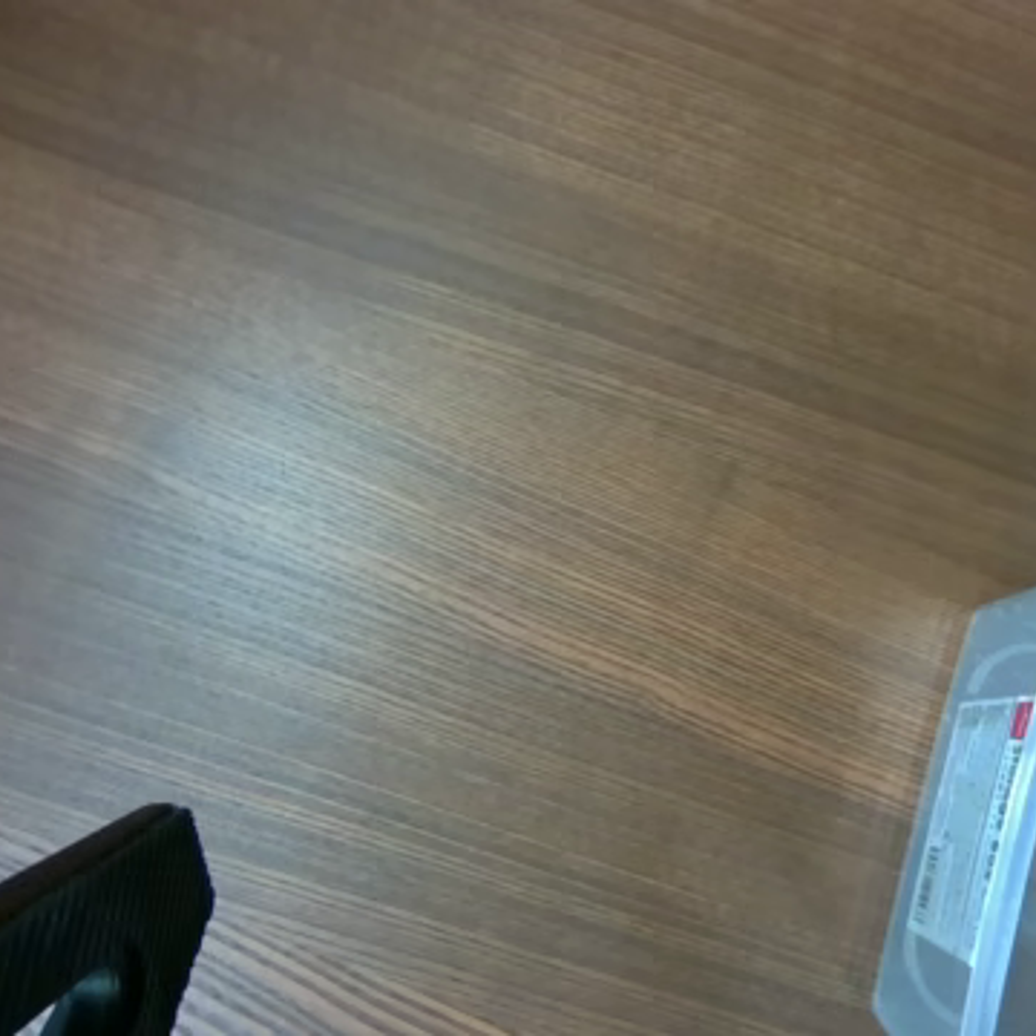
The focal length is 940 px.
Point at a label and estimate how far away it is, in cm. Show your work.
Pixel: (988, 720)
Edge pixels: (940, 944), (994, 703)
Size in the image = √((994 - 940)² + (944 - 703)²) = 247 px
True size ≈ 8.1 cm
Distance = focal length × true size / size in the image = 940 × 8.1 / 247 = 30.8 cm
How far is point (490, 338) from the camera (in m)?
0.370
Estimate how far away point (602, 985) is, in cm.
33.0
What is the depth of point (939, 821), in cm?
33.8
